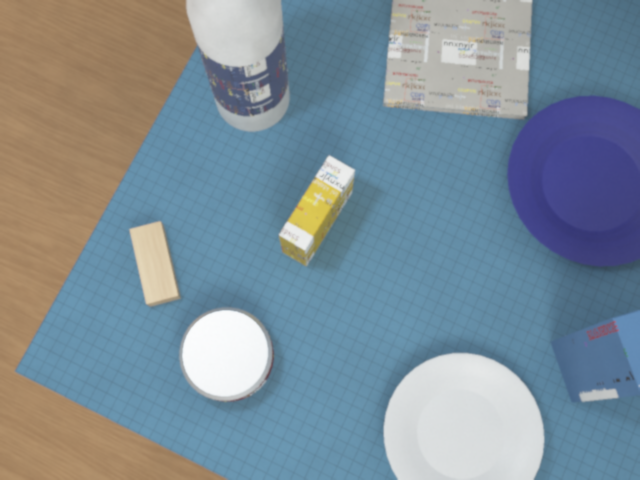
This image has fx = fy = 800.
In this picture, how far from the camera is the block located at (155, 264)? 76.9 cm
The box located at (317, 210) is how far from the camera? 72.2 cm
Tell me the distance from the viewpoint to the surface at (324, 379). 76.0 cm
